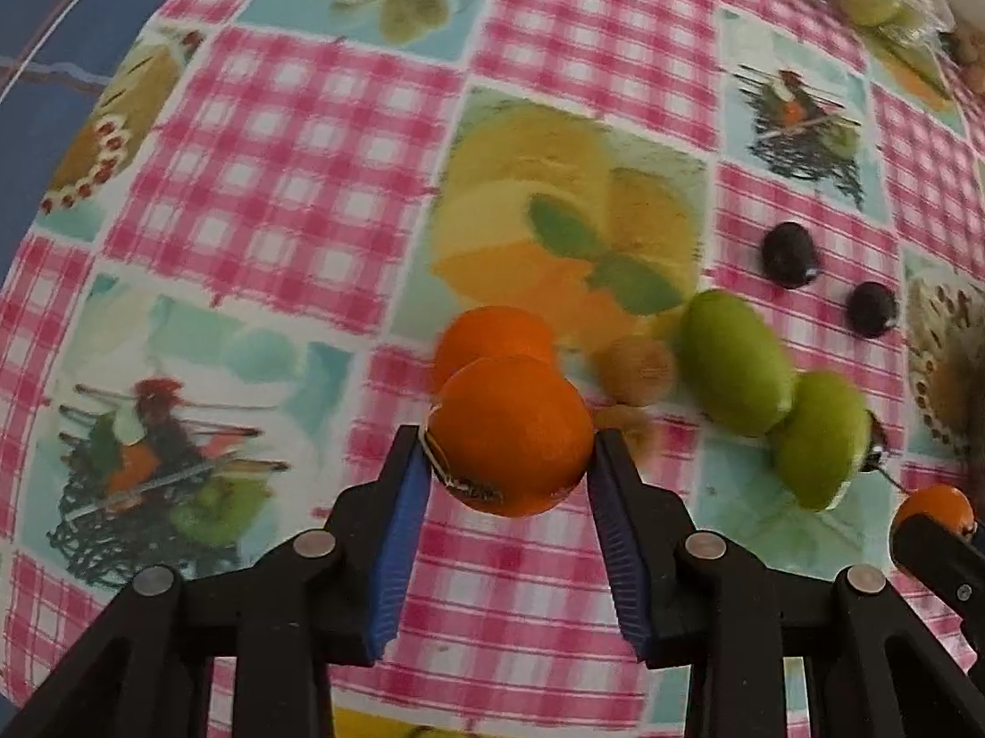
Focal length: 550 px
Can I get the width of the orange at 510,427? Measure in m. 0.033 meters.
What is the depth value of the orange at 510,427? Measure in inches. 4.0 inches.
